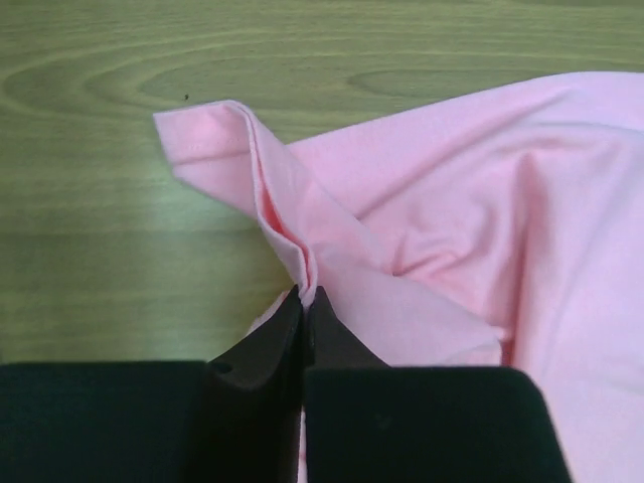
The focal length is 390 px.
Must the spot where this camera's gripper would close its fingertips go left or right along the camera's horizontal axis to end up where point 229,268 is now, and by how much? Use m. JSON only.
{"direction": "left", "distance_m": 0.040}

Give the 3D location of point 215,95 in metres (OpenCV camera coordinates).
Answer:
(-0.051, -0.070, 0.181)

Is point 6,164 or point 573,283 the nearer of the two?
point 6,164

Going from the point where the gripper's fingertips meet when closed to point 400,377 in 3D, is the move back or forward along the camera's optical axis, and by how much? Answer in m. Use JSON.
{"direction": "back", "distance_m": 0.116}

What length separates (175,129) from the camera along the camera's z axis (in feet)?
0.579

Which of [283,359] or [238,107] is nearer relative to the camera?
[283,359]

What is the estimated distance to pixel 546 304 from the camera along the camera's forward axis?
0.191 m

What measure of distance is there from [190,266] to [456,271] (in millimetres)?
129

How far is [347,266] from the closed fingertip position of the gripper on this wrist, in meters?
0.034

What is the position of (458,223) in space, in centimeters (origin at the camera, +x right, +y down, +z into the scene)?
(6.6, -1.1, 19.3)

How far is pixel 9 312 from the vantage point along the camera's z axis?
17.8cm

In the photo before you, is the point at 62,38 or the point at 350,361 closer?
the point at 350,361

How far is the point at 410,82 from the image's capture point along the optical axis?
0.191 metres

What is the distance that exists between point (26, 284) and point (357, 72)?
0.599 ft

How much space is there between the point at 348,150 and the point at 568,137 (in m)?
0.109

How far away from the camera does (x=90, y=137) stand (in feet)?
0.579

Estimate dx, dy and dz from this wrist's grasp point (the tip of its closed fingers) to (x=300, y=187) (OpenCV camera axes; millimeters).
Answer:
(-5, -43, 26)

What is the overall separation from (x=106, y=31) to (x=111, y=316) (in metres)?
0.129

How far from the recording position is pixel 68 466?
0.029 meters

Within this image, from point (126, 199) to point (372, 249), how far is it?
116 mm

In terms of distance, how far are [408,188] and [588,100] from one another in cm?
10.6

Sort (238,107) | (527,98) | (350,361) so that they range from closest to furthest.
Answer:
(350,361) < (238,107) < (527,98)

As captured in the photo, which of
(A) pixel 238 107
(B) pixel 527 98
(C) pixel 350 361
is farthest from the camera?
(B) pixel 527 98

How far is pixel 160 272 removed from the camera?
18.5cm

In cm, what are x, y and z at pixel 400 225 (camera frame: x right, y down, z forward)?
(3.7, -1.0, 19.1)

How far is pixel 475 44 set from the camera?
0.194m

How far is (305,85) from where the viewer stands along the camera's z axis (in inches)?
7.31
